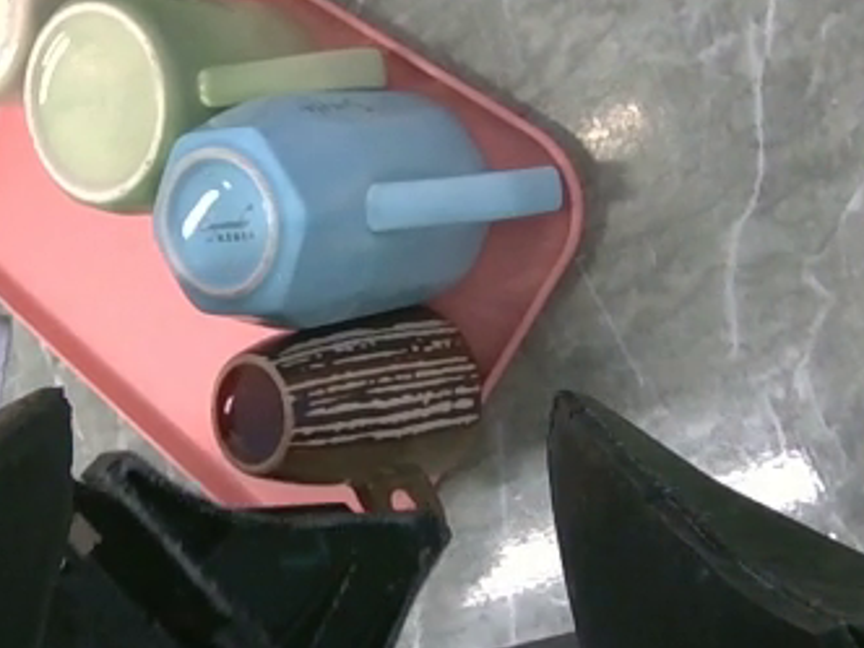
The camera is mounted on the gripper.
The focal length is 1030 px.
Should the green mug at x=131, y=66 be moved right or left so that it lands in the horizontal middle of the photo?
right
The green mug at x=131, y=66 is where the blue mug at x=339, y=204 has to end up. Which way does it move, left or right?
left
which direction does the green mug at x=131, y=66 need to be dragged to reach the handle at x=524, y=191, right or left?
right
